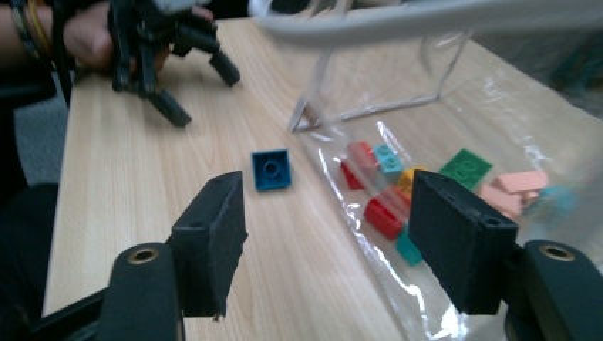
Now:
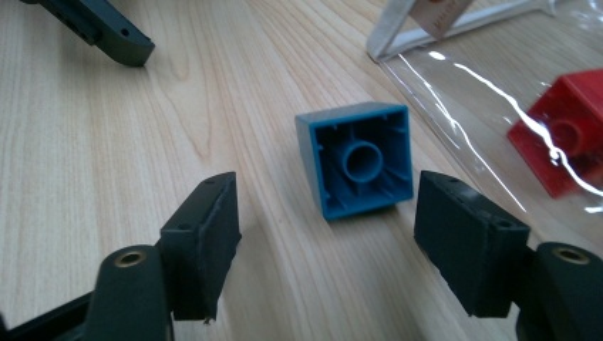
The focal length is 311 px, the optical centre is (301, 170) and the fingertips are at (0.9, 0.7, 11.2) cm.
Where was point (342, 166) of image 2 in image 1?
[263, 170]
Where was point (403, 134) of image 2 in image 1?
[286, 159]
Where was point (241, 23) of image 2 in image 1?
[231, 110]
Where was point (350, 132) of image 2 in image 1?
[268, 158]
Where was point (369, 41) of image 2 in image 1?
[288, 124]
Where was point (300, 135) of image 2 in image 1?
[251, 160]
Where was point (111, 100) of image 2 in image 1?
[169, 142]
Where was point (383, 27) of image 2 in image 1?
[293, 118]
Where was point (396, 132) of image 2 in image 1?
[284, 158]
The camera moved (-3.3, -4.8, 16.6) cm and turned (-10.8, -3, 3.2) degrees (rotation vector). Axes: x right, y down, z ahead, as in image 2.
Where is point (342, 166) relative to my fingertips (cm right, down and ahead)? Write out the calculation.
Match in image 1: (263, 170)
Lens distortion: small
Without the rotation = (263, 170) rotated by (10.8, 3, -3.2) degrees = (277, 113)
Disparity in x = 277 - 342 = -65 px
Pixels from centre = 277 - 301 = -24 px
Depth = (focal length × move right - pixels from centre × move ahead) / disparity = (311 × (-3.3) - (-24) × 16.6) / (-65) = (-1026.3 - (-398.4)) / (-65) = -627.9 / (-65) = 9.7 cm
Right of the camera = (x - centre x) × depth / focal length = (342 - 301) × 9.7 / 311 = 1.3 cm
Down from the camera = (y - centre y) × depth / focal length = (166 - 170) × 9.7 / 311 = -0.1 cm
Offset = (right, down, depth) - fingertips = (1.3, -0.1, 9.7) - (0.9, 0.7, 11.2) = (0.4, -0.8, -1.5) cm
Would closing now pinch that exact spot? maybe
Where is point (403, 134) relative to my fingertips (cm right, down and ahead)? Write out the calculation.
Match in image 1: (286, 159)
Lens distortion: small
Without the rotation = (286, 159) rotated by (10.8, 3, -3.2) degrees = (300, 100)
Disparity in x = 300 - 403 = -103 px
Pixels from centre = 300 - 301 = -1 px
Depth = (focal length × move right - pixels from centre × move ahead) / disparity = (311 × (-3.3) - (-1) × 16.6) / (-103) = (-1026.3 - (-16.6)) / (-103) = -1009.7 / (-103) = 9.8 cm
Right of the camera = (x - centre x) × depth / focal length = (403 - 301) × 9.8 / 311 = 3.2 cm
Down from the camera = (y - centre y) × depth / focal length = (134 - 170) × 9.8 / 311 = -1.1 cm
Offset = (right, down, depth) - fingertips = (3.2, -1.1, 9.8) - (0.9, 0.7, 11.2) = (2.3, -1.8, -1.4) cm
Would closing now pinch that exact spot? no
